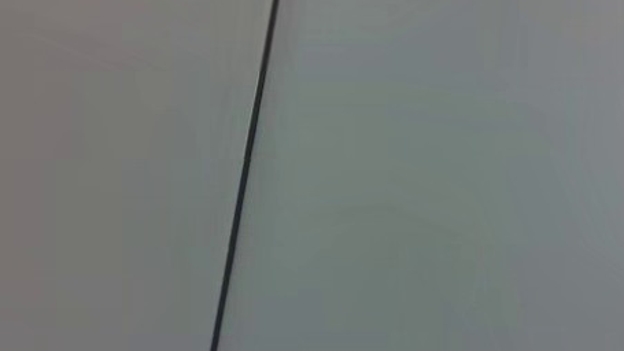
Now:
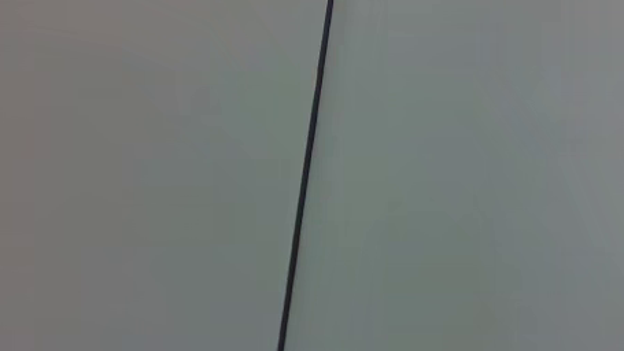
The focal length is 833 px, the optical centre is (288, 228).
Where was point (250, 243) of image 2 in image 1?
[185, 229]
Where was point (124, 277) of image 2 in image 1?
[51, 262]
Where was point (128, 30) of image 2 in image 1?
[65, 8]
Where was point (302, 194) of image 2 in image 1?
[241, 179]
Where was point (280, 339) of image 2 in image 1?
[213, 327]
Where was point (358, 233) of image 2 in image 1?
[297, 221]
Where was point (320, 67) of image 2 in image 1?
[264, 51]
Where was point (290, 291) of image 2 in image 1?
[225, 279]
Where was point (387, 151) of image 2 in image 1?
[329, 137]
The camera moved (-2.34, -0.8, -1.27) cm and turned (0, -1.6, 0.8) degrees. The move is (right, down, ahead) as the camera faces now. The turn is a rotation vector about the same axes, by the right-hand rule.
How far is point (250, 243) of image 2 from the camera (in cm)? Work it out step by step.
Match in image 1: (185, 229)
Lens distortion: small
Corrected for the turn = (185, 229) rotated by (0, 1.6, -0.8) degrees = (209, 230)
Parallax in x = 209 − 250 = -41 px
Pixels from centre = 209 − 288 = -79 px
Depth = (focal length × move right − pixels from centre × move ahead) ÷ parallax = (833 × (-2.34) − (-79) × (-1.27)) ÷ (-41) = (-1949.22 − 100.33) ÷ (-41) = -2049.55 ÷ (-41) = 50.0 cm
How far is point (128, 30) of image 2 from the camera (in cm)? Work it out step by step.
Match in image 1: (65, 8)
Lens distortion: small
Corrected for the turn = (65, 8) rotated by (0, 1.6, -0.8) degrees = (87, 13)
Parallax in x = 87 − 128 = -41 px
Pixels from centre = 87 − 288 = -201 px
Depth = (focal length × move right − pixels from centre × move ahead) ÷ parallax = (833 × (-2.34) − (-201) × (-1.27)) ÷ (-41) = (-1949.22 − 255.27) ÷ (-41) = -2204.49 ÷ (-41) = 53.8 cm
